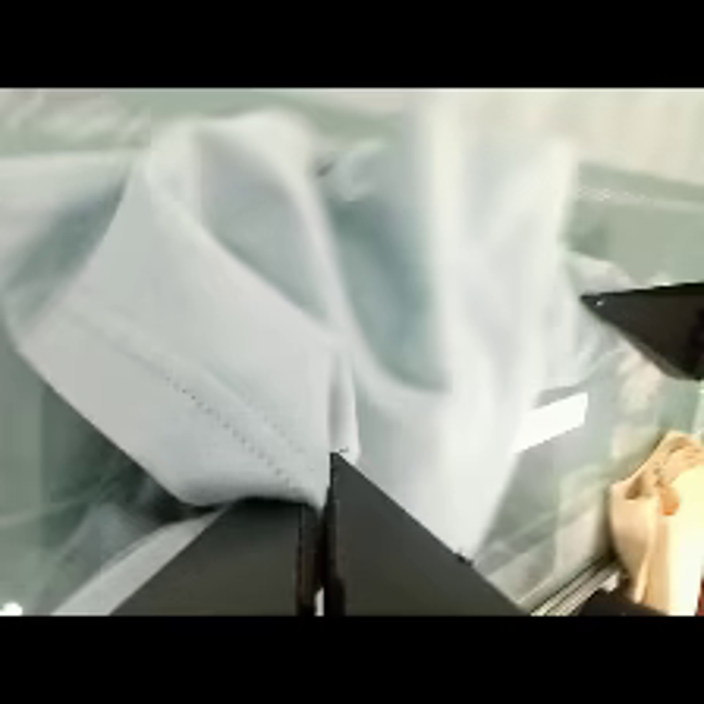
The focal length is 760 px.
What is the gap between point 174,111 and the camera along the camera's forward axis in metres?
0.25

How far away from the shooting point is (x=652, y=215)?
0.59 m

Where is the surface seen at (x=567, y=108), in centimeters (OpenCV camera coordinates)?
(14.5, -15.5, 45.8)

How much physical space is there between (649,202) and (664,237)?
0.05 meters

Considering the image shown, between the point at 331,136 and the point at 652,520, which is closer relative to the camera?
the point at 331,136

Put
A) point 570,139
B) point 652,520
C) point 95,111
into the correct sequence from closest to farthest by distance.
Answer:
point 95,111
point 570,139
point 652,520

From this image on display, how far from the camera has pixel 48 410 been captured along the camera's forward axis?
0.781ft

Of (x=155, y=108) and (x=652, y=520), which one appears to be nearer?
(x=155, y=108)

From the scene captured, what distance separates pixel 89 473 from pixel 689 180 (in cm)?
58.4

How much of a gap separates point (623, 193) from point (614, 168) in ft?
0.09

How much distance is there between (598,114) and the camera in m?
0.49

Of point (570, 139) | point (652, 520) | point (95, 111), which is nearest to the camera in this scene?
point (95, 111)

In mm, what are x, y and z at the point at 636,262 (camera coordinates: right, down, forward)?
(240, -79, 587)

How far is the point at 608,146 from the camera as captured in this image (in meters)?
0.51

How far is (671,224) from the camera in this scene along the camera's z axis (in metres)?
0.63

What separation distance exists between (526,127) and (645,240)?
0.730ft

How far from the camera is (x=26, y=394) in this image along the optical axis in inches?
9.11

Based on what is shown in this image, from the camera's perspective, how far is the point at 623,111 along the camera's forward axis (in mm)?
519

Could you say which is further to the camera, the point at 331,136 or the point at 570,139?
the point at 570,139

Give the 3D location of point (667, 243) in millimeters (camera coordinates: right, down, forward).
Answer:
(285, -101, 633)

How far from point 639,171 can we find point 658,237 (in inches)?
3.03

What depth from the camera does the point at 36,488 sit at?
0.790 ft
